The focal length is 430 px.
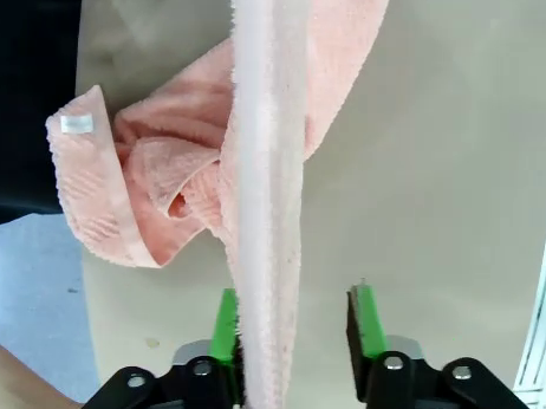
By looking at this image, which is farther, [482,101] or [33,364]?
[33,364]

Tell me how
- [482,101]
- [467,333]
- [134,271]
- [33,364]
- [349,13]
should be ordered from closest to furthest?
[349,13] < [482,101] < [467,333] < [134,271] < [33,364]

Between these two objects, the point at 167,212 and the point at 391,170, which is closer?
the point at 167,212

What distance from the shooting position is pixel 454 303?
476 mm

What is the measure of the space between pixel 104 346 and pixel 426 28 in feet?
1.956

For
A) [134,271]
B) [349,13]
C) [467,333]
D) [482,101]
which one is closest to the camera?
[349,13]

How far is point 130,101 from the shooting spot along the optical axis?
1.642 ft

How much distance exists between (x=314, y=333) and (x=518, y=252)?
10.55 inches

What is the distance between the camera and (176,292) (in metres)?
0.534

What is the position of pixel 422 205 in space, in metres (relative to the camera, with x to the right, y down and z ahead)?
(0.168, 0.001, 0.463)

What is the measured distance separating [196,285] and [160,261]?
0.263ft

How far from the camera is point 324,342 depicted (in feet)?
1.683

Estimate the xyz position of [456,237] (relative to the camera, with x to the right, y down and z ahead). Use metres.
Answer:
(0.211, 0.038, 0.463)

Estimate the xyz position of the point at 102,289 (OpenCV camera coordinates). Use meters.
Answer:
(-0.236, 0.116, 0.554)

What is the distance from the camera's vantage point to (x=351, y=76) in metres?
0.436

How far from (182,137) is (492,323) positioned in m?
0.431

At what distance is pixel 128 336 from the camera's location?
0.561m

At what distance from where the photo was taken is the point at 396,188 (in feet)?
1.526

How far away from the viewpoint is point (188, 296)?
0.532 m

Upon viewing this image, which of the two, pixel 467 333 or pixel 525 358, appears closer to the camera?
pixel 467 333

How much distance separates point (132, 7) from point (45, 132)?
18.8 centimetres

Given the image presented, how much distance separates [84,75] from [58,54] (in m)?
0.047

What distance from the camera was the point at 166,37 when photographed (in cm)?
47.9
